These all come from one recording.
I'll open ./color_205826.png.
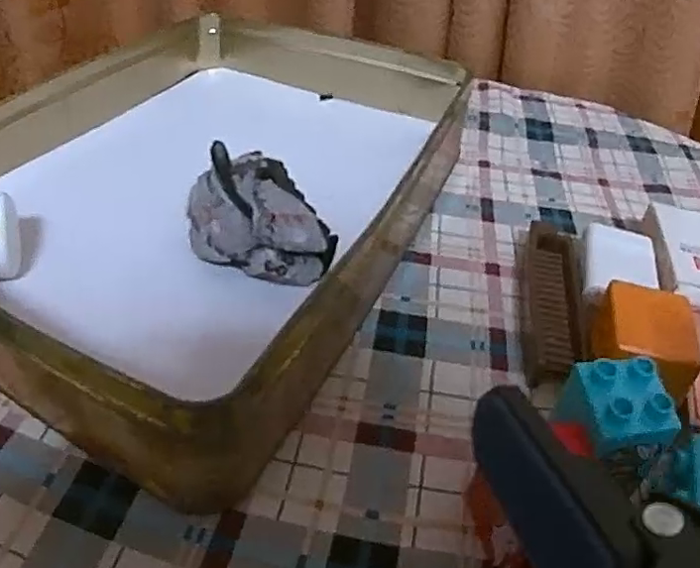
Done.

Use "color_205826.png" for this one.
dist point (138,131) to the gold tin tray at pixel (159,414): 24 cm
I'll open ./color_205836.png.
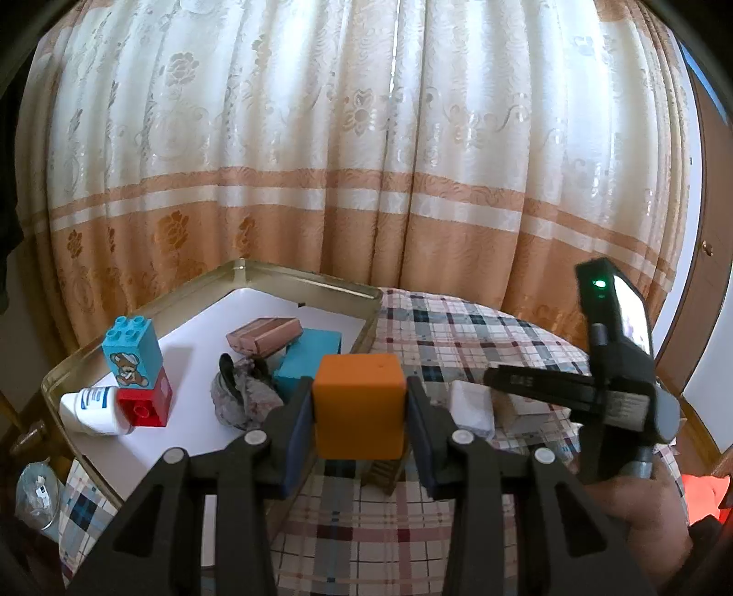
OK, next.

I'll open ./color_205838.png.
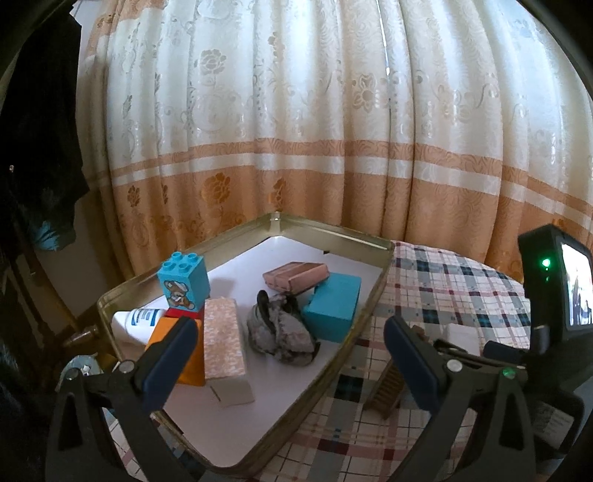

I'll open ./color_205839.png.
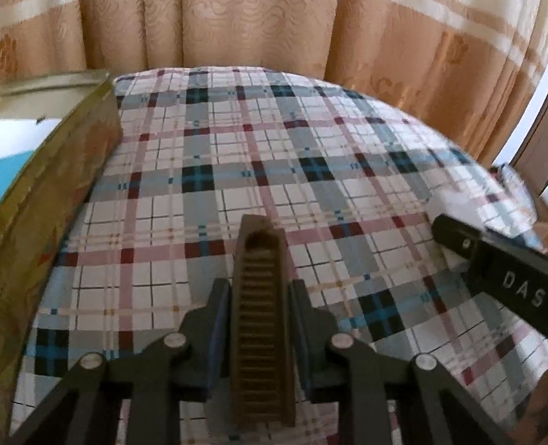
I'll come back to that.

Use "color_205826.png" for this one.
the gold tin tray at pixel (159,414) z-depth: 14 cm
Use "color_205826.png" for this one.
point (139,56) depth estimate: 34 cm
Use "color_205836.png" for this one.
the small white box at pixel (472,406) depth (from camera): 20 cm
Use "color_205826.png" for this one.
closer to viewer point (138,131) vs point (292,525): Point (292,525)
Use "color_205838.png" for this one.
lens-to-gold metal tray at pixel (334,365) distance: 13 cm
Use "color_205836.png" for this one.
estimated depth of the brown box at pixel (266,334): 20 cm
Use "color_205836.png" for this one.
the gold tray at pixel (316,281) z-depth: 32 cm
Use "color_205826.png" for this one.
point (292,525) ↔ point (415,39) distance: 44 cm
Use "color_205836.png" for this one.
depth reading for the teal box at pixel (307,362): 20 cm
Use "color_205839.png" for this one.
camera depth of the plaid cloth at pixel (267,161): 19 cm
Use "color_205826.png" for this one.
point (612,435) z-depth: 17 cm
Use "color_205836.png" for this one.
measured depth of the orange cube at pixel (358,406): 11 cm
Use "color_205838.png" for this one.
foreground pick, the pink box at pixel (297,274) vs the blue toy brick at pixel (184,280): The blue toy brick
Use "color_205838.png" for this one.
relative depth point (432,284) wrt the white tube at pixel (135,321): 12 cm
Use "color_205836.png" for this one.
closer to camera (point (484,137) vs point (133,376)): Point (133,376)
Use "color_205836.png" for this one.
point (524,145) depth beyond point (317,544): 19 cm
